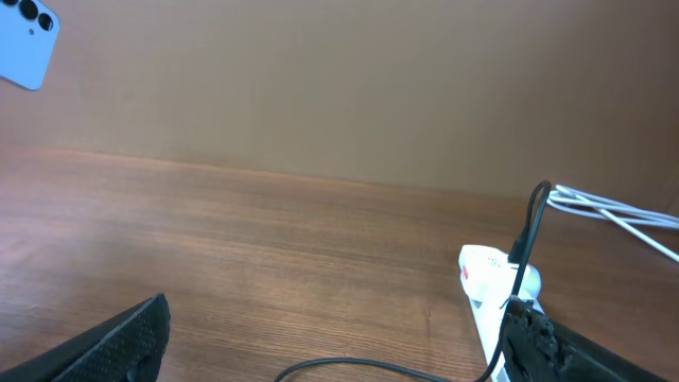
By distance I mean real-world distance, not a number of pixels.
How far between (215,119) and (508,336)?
2.028 feet

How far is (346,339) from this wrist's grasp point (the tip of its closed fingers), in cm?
24.3

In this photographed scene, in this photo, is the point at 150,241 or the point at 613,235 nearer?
the point at 150,241

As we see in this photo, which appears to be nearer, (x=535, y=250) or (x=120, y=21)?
(x=535, y=250)

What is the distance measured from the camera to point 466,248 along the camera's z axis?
1.371 ft

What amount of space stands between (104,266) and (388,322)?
1.041 ft

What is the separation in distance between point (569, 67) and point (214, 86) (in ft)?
1.879

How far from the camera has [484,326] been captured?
1.051 ft

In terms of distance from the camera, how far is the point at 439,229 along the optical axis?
50.3cm

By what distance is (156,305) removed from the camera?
0.089m

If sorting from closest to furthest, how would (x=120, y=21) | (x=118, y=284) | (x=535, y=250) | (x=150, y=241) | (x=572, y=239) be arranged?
(x=118, y=284), (x=150, y=241), (x=535, y=250), (x=572, y=239), (x=120, y=21)

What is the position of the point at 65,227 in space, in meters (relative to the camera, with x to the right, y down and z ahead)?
(-0.354, 0.049, 0.445)

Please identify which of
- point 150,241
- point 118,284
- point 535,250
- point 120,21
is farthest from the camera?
point 120,21

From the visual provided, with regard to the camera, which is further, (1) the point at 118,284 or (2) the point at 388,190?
(2) the point at 388,190

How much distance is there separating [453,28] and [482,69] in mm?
79

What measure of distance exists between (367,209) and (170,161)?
40.1 cm

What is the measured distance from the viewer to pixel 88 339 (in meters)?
0.067

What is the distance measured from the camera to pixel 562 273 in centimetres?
42.7

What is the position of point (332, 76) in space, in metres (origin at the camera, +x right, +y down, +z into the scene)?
(-0.006, -0.187, 0.569)

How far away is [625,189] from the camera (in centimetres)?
59.1

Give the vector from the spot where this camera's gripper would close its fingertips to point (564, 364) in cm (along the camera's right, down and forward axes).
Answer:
(4.7, 0.1, -2.5)

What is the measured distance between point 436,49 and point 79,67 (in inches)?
24.54

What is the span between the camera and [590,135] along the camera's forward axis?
560mm

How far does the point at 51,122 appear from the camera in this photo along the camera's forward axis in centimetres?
66.7

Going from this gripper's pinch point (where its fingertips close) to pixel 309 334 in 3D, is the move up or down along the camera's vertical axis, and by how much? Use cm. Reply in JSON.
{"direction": "down", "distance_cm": 9.9}

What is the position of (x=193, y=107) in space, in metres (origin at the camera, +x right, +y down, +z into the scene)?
(-0.257, -0.149, 0.620)

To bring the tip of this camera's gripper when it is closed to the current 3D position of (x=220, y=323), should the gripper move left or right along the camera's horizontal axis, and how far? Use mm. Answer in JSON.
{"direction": "left", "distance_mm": 109}
